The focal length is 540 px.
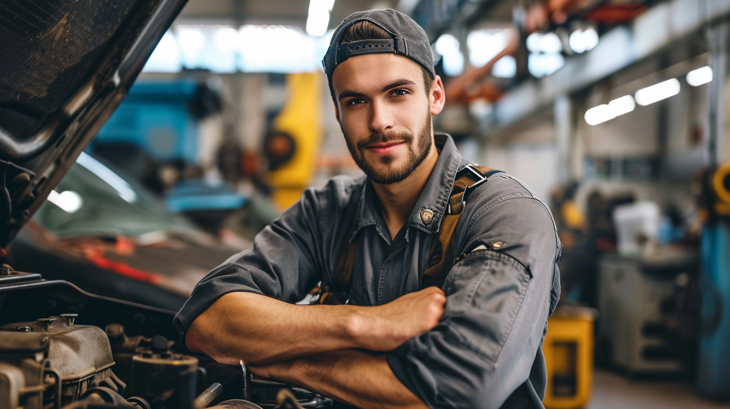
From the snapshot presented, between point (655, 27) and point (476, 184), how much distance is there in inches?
181

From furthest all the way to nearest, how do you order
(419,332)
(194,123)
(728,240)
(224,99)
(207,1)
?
(207,1), (224,99), (194,123), (728,240), (419,332)

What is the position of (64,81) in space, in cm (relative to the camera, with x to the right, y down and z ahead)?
(-74, -30, 132)

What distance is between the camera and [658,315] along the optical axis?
14.9 ft

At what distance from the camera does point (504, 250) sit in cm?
111

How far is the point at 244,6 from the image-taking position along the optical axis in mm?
12773

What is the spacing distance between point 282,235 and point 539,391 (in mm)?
778

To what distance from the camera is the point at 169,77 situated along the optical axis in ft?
19.2

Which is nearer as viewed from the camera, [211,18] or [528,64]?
[528,64]

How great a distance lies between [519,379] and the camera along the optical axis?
3.54ft

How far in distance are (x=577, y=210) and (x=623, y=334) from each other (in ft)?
6.00

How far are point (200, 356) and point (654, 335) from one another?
4341 mm

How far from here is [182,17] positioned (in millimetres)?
12688

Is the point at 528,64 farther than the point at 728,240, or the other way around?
the point at 528,64

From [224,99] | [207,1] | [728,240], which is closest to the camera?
[728,240]

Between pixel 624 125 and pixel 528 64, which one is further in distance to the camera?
pixel 624 125

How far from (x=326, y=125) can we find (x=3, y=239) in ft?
34.4

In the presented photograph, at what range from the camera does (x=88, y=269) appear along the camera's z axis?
2.33 meters

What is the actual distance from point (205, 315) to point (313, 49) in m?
10.4

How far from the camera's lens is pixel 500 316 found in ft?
3.39

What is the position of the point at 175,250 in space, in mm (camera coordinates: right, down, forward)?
(-1010, 247, 2857)

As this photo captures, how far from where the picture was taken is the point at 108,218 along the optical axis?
9.53ft

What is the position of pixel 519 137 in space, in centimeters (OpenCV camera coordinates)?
(402, -174, 1391)
